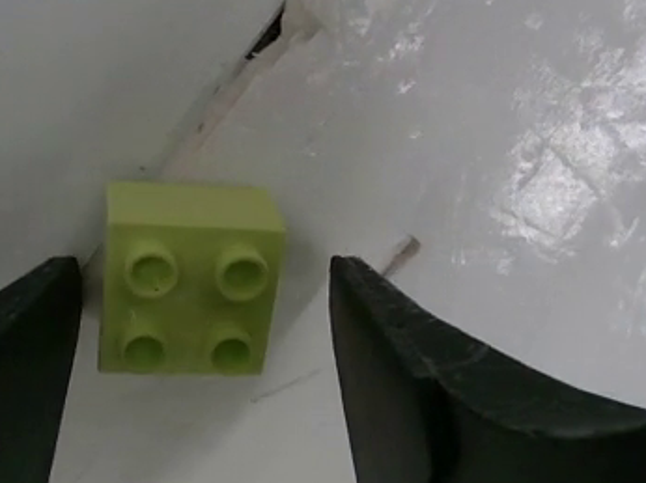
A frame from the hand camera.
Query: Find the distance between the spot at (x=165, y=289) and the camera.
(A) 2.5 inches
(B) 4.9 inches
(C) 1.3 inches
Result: (B) 4.9 inches
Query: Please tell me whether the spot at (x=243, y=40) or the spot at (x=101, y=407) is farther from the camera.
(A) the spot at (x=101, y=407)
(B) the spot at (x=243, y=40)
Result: (A) the spot at (x=101, y=407)
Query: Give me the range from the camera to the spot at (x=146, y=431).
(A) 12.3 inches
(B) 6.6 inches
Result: (B) 6.6 inches
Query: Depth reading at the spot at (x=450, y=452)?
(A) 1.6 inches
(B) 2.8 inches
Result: (B) 2.8 inches
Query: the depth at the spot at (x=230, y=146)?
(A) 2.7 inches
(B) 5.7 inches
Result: (B) 5.7 inches
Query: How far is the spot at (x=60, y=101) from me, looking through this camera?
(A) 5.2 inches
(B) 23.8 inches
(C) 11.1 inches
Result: (A) 5.2 inches
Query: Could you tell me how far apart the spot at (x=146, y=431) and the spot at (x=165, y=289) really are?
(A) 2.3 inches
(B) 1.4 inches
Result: (A) 2.3 inches
